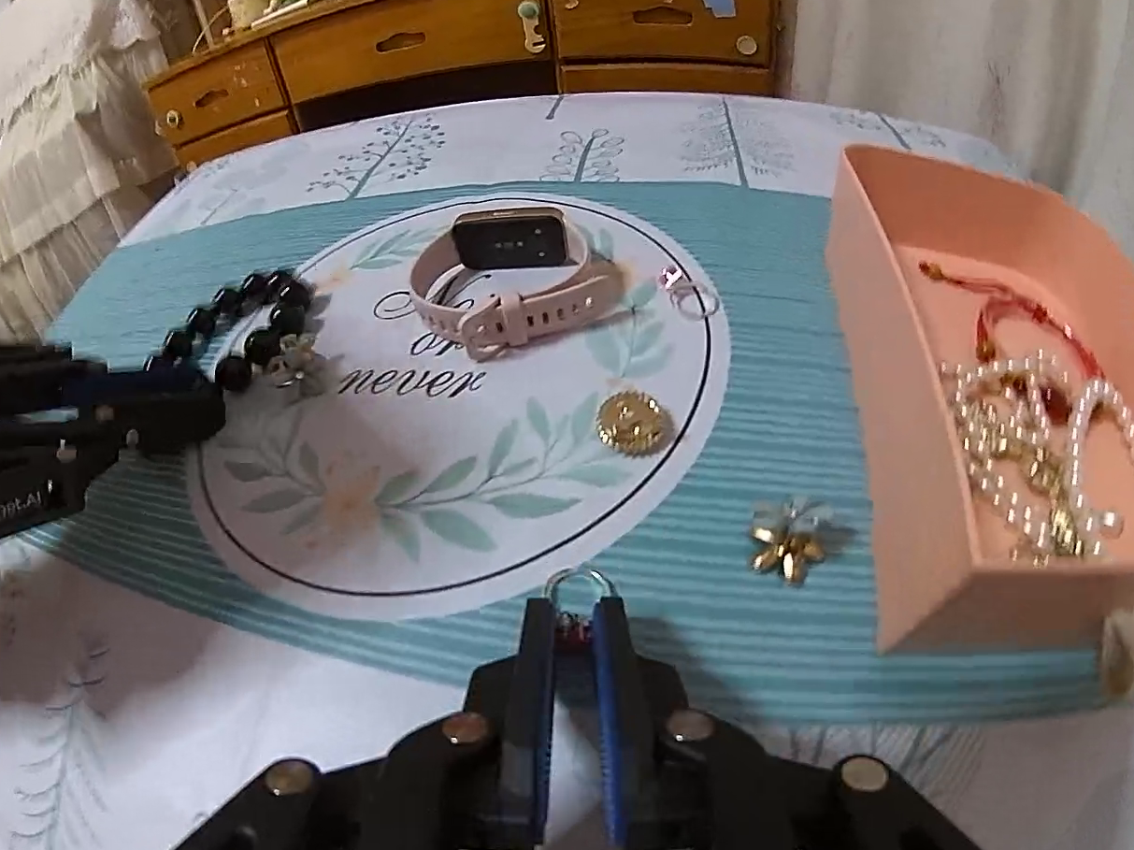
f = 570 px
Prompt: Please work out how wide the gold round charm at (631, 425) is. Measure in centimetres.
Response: I'd estimate 2.2 centimetres.

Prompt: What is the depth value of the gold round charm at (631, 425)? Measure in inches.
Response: I'd say 6.3 inches.

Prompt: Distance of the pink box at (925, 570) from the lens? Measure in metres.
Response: Around 0.100 metres.

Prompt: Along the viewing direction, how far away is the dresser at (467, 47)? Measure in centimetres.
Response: Somewhere near 72.1 centimetres.

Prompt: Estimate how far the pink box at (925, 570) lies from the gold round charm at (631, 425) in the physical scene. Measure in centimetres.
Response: Somewhere around 8.8 centimetres.

